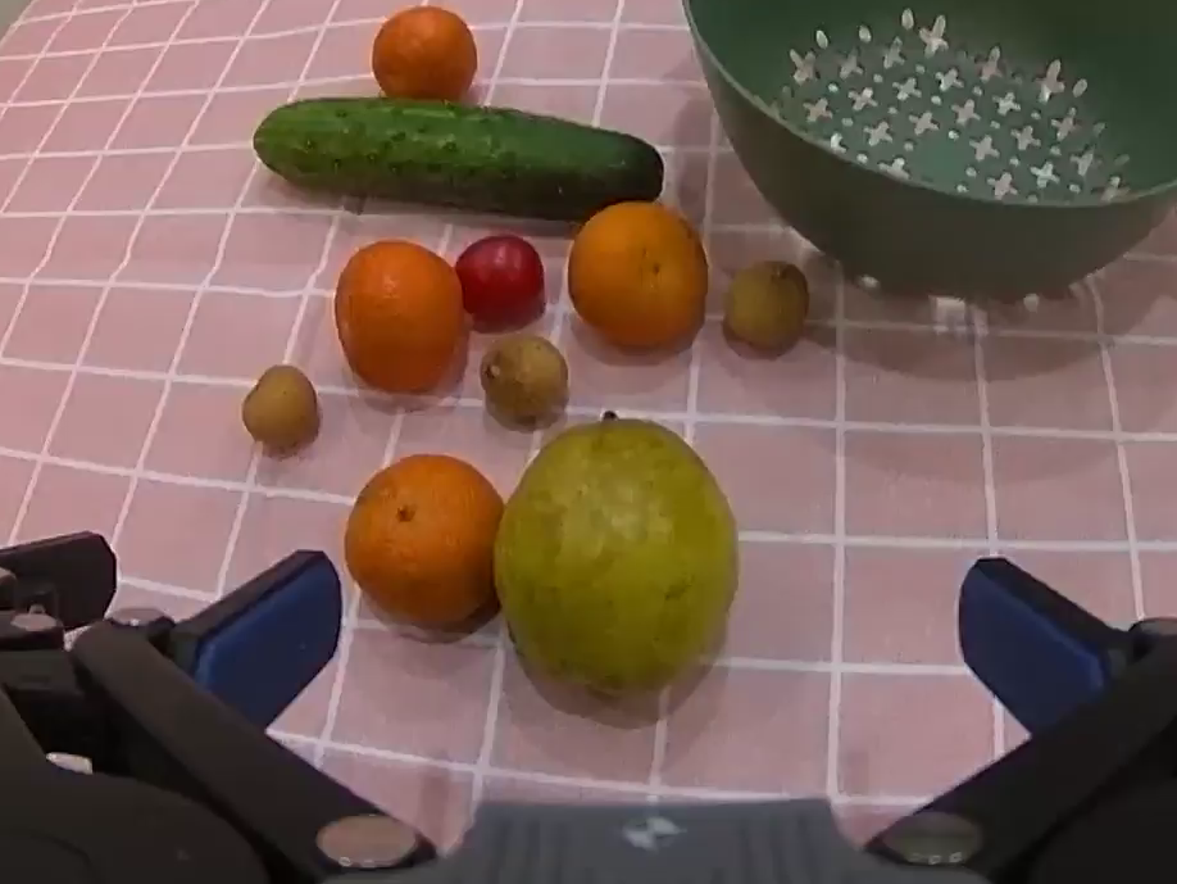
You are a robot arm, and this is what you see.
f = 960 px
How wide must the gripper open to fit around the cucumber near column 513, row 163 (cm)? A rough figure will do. ~4 cm
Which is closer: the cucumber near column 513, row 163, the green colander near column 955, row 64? the cucumber
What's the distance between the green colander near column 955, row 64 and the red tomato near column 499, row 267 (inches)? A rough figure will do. ~8 in
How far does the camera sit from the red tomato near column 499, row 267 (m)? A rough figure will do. ~0.31 m
